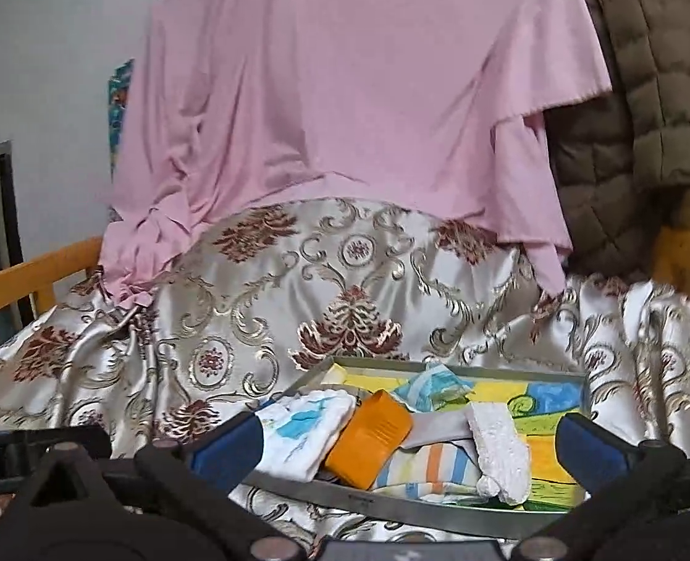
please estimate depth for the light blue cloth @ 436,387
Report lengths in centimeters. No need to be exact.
around 50 centimetres
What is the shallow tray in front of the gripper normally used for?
Holding or carrying things
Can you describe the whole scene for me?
A robot gripper with dark blue pads reaches towards a shallow tray holding a bright orange item, a striped cloth and several white and blue items. The tray sits on shiny patterned fabric that covers a piece of furniture. A pink cloth is draped behind it, with a brown quilted item hanging to the right.
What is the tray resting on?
It rests on a shiny, silvery fabric with a dark red and gold ornamental pattern.
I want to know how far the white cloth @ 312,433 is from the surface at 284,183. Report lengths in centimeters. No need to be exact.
around 77 centimetres
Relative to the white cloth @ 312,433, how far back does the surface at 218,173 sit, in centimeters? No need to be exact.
around 70 centimetres
